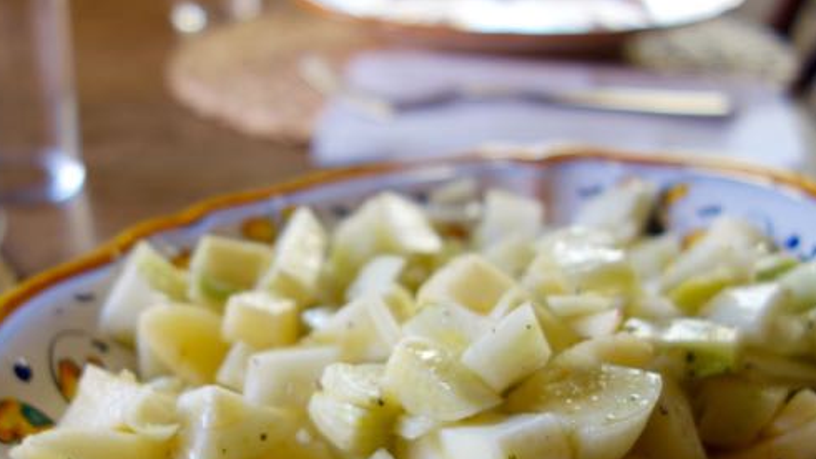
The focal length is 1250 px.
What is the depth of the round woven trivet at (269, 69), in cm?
68.2
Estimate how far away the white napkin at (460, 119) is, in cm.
56.3
